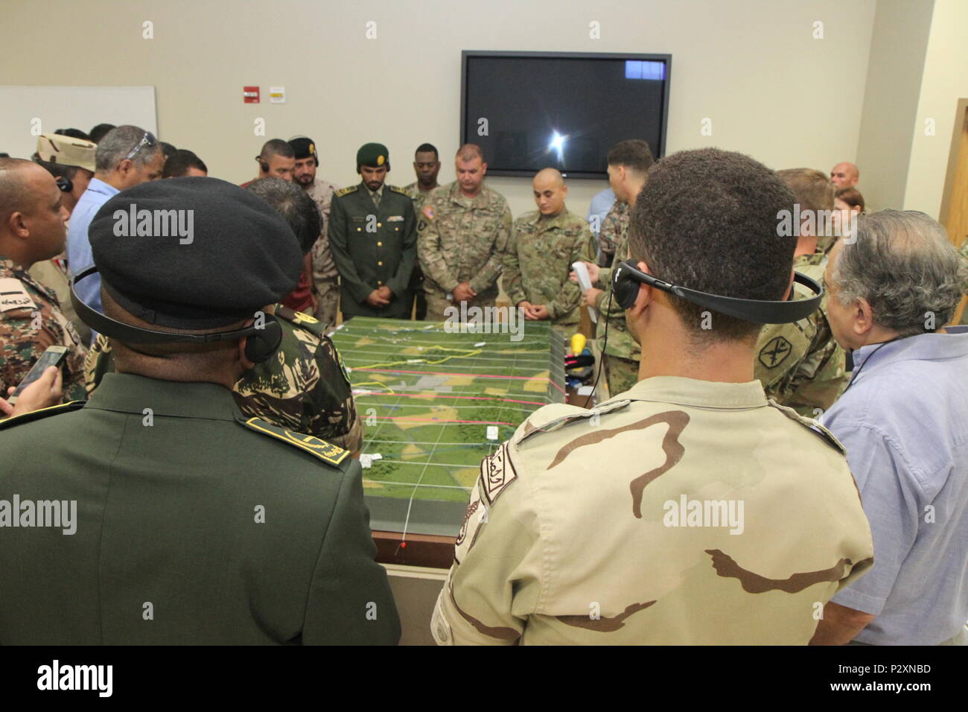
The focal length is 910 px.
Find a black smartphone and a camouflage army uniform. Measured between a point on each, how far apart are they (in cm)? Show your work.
Black smartphone: pixel (39, 368), depth ~ 165.9 cm
Camouflage army uniform: pixel (655, 527), depth ~ 101.7 cm
Offset in the image plane ~ 101.5 cm
Depth offset = 165.9 - 101.7 = 64.2 cm
Distance = sqrt(offset in the image plane**2 + depth offset**2) = sqrt(101.5**2 + 64.2**2) = 120.1 cm
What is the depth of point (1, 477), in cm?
106.9
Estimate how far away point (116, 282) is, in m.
1.082
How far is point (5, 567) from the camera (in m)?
1.086
